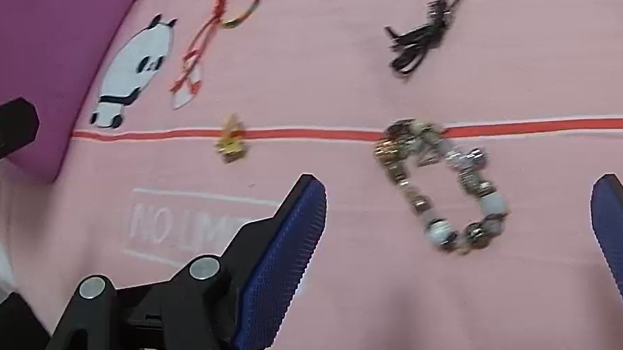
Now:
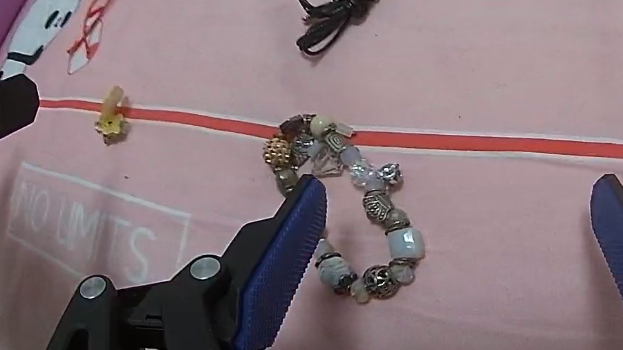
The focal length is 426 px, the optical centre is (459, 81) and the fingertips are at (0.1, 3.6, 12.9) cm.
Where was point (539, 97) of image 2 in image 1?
[584, 89]
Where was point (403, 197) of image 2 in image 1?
[489, 171]
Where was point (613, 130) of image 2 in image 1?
out of view
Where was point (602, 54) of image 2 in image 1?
out of view
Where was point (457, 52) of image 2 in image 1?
[518, 61]
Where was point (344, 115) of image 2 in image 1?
[437, 116]
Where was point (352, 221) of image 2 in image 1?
[451, 194]
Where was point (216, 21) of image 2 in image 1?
[314, 55]
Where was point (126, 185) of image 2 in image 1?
[252, 191]
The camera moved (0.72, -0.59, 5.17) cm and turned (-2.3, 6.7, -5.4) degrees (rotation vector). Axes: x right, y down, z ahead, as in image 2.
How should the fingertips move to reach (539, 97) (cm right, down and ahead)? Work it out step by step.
Same point in image 1: (584, 89)
Lens distortion: small
Without the rotation = (584, 89) rotated by (2.3, -6.7, 5.4) degrees = (531, 81)
Parallax in y = 81 - 97 = -16 px
Pixels from centre = 81 - 81 = 0 px
Depth = (focal length × move down - pixels from centre × move ahead) / parallax = (426 × (-0.59) - 0 × 5.17) / (-16) = (-251.34 - 0) / (-16) = -251.34 / (-16) = 15.7 cm
Right of the camera = (x - centre x) × depth / focal length = (539 - 459) × 15.7 / 426 = 2.9 cm
Down from the camera = (y - centre y) × depth / focal length = (97 - 81) × 15.7 / 426 = 0.6 cm
Offset = (right, down, depth) - fingertips = (2.9, 0.6, 15.7) - (0.1, 3.6, 12.9) = (2.8, -3.0, 2.8) cm
Would closing now pinch that exact spot? no
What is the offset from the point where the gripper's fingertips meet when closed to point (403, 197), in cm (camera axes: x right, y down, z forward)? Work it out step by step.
Same point in image 1: (489, 171)
Lens distortion: small
Without the rotation = (489, 171) rotated by (2.3, -6.7, 5.4) degrees = (431, 153)
Parallax in y = 153 - 197 = -44 px
Pixels from centre = 153 - 81 = 72 px
Depth = (focal length × move down - pixels from centre × move ahead) / parallax = (426 × (-0.59) - 72 × 5.17) / (-44) = (-251.34 - 372.24) / (-44) = -623.58 / (-44) = 14.2 cm
Right of the camera = (x - centre x) × depth / focal length = (403 - 459) × 14.2 / 426 = -1.9 cm
Down from the camera = (y - centre y) × depth / focal length = (197 - 81) × 14.2 / 426 = 3.9 cm
Offset = (right, down, depth) - fingertips = (-1.9, 3.9, 14.2) - (0.1, 3.6, 12.9) = (-2.0, 0.3, 1.3) cm
Would closing now pinch that exact spot? maybe
